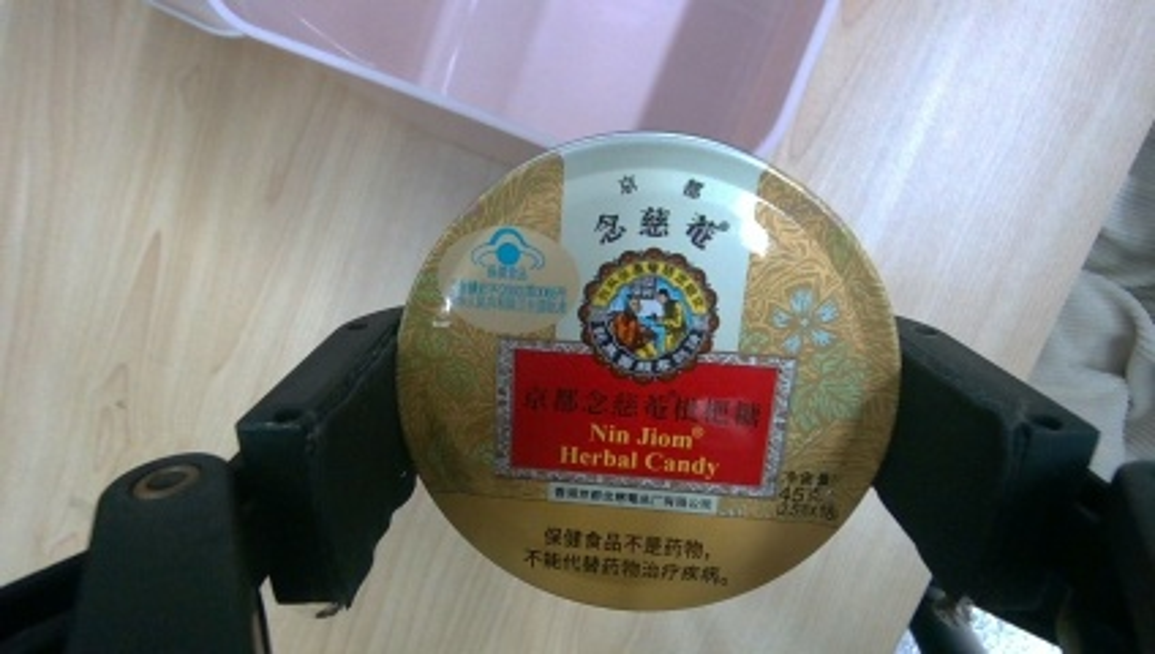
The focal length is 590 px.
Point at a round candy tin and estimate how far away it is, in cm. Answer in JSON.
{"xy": [646, 363], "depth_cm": 8.0}
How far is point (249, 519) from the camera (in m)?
0.067
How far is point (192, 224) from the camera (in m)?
0.295
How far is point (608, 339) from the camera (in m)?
0.079
